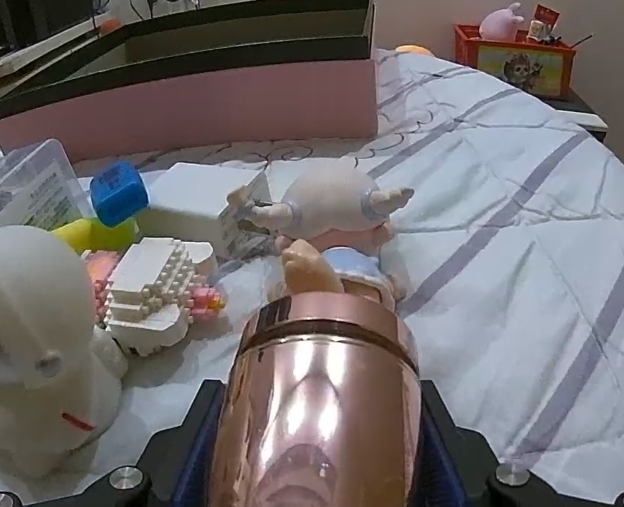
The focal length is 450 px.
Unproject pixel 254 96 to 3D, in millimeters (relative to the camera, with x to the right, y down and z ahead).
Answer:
(-32, -88, 239)

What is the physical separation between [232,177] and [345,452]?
0.454 ft

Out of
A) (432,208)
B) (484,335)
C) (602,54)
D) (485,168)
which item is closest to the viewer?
(484,335)

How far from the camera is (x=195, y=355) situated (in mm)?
137

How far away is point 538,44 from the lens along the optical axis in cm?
102.3

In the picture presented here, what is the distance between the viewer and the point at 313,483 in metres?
0.070

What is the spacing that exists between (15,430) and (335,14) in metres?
0.428

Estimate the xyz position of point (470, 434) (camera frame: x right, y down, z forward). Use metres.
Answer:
(0.033, 0.037, 0.084)

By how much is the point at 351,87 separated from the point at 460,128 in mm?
68

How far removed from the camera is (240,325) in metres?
0.146

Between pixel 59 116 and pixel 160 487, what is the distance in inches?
10.73

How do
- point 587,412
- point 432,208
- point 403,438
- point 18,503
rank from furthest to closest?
point 432,208 > point 587,412 > point 403,438 > point 18,503

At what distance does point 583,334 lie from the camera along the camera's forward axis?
123 mm

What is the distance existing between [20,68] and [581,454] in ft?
4.117

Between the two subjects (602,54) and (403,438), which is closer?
(403,438)

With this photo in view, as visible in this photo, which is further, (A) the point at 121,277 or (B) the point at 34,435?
(A) the point at 121,277

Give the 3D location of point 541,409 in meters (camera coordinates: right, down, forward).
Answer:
(0.063, 0.042, 0.107)

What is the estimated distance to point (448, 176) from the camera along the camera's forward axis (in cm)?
20.1

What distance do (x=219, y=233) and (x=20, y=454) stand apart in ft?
0.353

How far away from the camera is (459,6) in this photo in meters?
1.151

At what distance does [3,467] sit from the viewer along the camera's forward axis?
105 millimetres

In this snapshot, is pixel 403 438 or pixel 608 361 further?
pixel 608 361

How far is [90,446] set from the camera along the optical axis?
0.366ft
